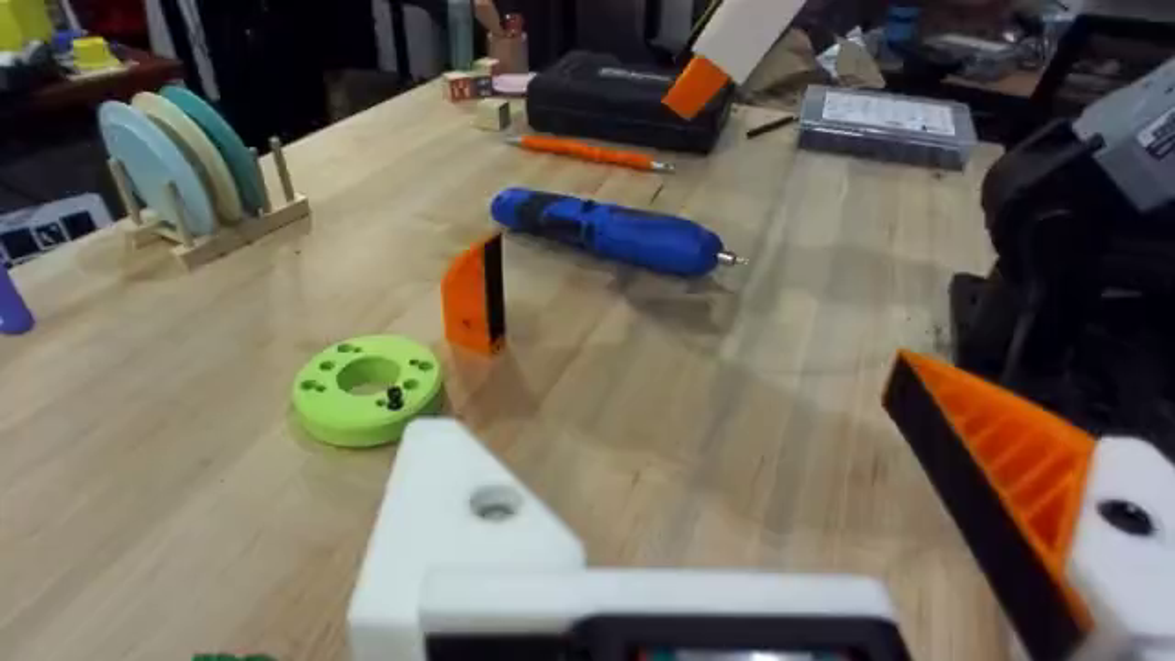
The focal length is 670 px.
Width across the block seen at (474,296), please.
around 0.042 meters
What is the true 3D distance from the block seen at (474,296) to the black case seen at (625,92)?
around 0.438 meters
